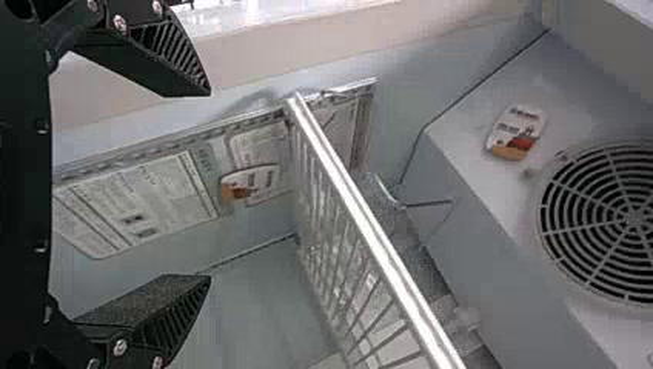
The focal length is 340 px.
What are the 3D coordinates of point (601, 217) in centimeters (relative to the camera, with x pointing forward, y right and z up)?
(34.1, 27.8, -3.6)

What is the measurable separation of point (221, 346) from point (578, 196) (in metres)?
0.496

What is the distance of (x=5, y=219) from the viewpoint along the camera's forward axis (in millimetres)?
75

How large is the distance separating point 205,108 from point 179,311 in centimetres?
18.2

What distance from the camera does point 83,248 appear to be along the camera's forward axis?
0.351 m

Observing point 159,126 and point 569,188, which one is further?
point 569,188

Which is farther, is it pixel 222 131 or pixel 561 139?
pixel 561 139

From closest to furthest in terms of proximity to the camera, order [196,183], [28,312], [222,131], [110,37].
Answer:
[28,312], [110,37], [222,131], [196,183]

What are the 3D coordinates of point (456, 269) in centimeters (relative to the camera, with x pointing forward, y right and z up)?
(49.0, 18.3, -12.8)

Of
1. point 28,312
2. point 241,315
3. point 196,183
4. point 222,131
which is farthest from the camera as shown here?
point 241,315

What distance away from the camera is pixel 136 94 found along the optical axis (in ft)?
0.806

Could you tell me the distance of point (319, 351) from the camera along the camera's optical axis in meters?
0.490

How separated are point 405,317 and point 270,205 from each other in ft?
0.941

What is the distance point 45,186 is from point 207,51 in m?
0.192

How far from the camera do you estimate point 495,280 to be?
0.419 meters

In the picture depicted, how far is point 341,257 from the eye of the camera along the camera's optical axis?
0.331 meters

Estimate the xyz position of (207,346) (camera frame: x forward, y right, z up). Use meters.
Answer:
(0.482, -0.181, -0.238)

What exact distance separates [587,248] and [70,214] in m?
0.501

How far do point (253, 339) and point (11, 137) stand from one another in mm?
483

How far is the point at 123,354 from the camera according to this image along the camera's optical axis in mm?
114

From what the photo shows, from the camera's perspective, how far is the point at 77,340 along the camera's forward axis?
8.7 cm

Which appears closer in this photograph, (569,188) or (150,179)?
(150,179)

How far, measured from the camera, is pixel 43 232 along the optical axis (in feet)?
0.262
